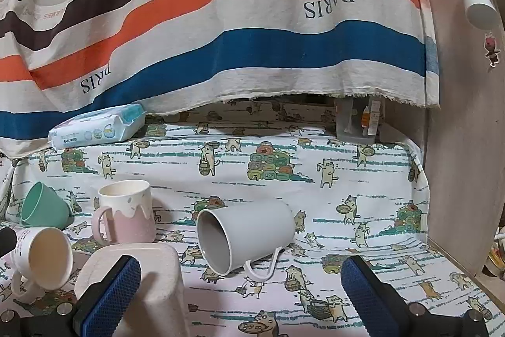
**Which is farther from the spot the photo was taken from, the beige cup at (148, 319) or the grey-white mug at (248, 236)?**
grey-white mug

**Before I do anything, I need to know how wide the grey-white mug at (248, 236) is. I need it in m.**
0.128

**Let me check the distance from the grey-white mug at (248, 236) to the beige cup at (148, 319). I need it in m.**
0.171

